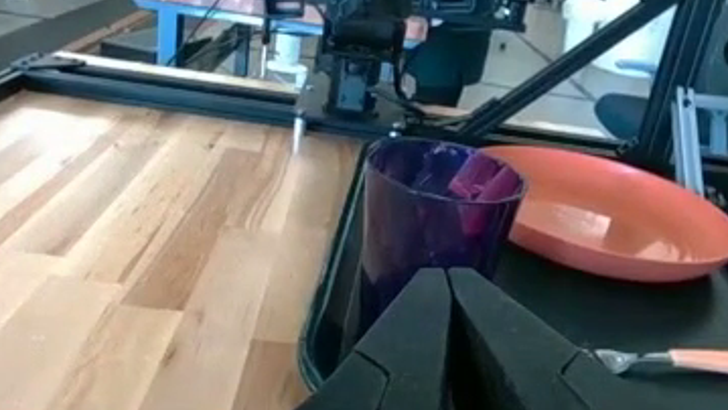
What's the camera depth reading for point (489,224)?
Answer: About 0.343 m from the camera.
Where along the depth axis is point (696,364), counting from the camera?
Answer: Estimated at 0.411 m.
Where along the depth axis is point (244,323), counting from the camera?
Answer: It's roughly 0.408 m from the lens.
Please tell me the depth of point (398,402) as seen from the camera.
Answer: It's 0.063 m away.
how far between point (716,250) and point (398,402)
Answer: They're about 0.568 m apart.
